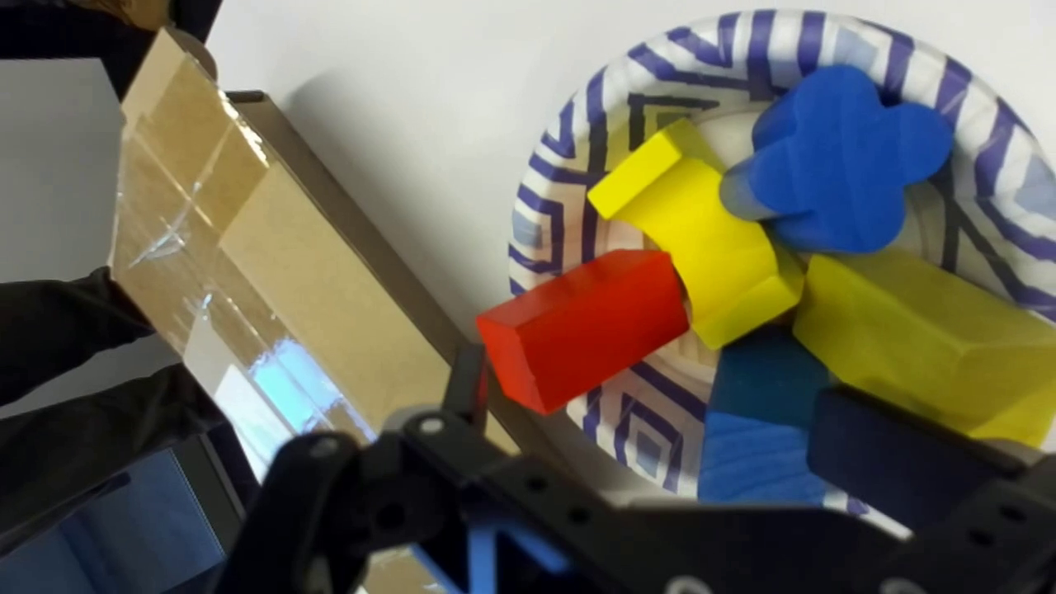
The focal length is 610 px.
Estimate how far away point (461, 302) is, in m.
0.267
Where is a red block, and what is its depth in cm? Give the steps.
Pixel: (570, 332)
Opposite edges: (496, 372), (680, 283)
Size in pixels = √((680 - 496)² + (372 - 283)²) = 204 px
Actual size ≈ 6.2 cm
Depth = focal length × actual size / size in pixels = 610 × 6.2 / 204 = 18.5 cm
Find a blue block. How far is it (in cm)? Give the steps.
Pixel: (845, 147)
Opposite edges: (760, 118), (902, 203)
Size in pixels = √((902 - 760)² + (203 - 118)²) = 165 px
Actual size ≈ 3.8 cm
Depth = focal length × actual size / size in pixels = 610 × 3.8 / 165 = 14.0 cm
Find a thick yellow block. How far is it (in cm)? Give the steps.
Pixel: (742, 279)
Opposite edges: (633, 152), (763, 322)
Size in pixels = √((763 - 633)² + (322 - 152)²) = 214 px
Actual size ≈ 5.8 cm
Depth = focal length × actual size / size in pixels = 610 × 5.8 / 214 = 16.5 cm
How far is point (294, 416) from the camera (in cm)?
25.6
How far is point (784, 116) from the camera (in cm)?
13.7
